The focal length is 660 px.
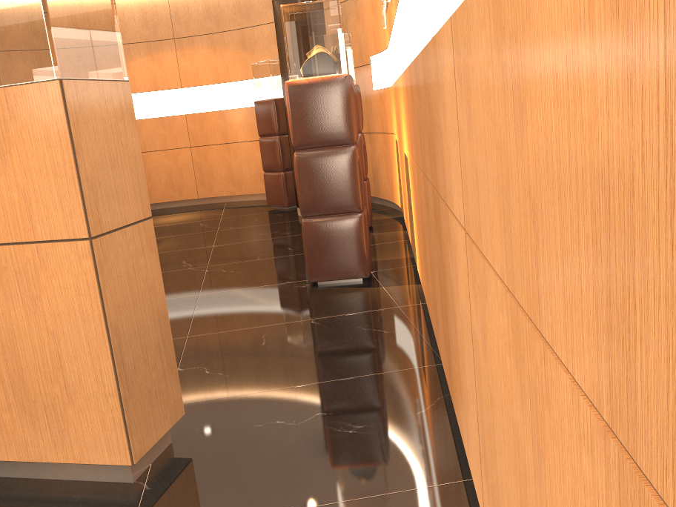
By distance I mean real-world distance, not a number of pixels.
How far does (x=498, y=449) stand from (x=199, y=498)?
1.28 metres

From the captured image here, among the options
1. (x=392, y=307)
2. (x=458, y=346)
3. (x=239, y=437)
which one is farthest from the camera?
(x=392, y=307)

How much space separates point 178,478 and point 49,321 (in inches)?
29.1

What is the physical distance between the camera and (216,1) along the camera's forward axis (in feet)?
32.4

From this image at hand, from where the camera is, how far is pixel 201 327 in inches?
166

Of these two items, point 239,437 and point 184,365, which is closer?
point 239,437

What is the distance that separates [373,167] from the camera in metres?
8.46

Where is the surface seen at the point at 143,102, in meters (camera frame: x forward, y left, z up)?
(10.31, 3.06, 2.37)

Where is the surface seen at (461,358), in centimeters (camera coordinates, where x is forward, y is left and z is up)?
(204, -38, -33)

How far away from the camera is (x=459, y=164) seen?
164 cm

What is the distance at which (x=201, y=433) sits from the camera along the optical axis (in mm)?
2764

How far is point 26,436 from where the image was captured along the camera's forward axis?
2.43 m

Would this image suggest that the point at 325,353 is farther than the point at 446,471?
Yes

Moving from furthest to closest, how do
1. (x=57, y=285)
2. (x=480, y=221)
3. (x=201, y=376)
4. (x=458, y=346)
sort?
(x=201, y=376), (x=57, y=285), (x=458, y=346), (x=480, y=221)

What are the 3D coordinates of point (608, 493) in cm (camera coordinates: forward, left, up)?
(65, -27, -24)

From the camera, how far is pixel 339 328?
390 centimetres

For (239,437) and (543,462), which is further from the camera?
(239,437)

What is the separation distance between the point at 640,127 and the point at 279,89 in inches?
339

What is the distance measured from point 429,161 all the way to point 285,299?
2.27 m

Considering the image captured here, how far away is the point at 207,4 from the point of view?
9.91 m

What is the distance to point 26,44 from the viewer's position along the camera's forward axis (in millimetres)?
2064

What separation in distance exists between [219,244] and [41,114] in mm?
4894

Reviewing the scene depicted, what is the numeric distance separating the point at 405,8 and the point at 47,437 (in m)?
2.57
